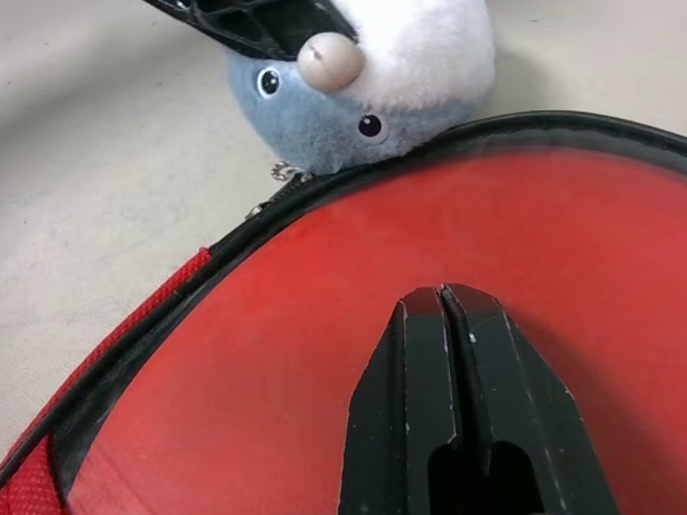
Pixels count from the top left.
Operator: the small fluffy grey-white rounded charm seen at (331, 61) how wide
Measure in mm.
Robot: About 14 millimetres
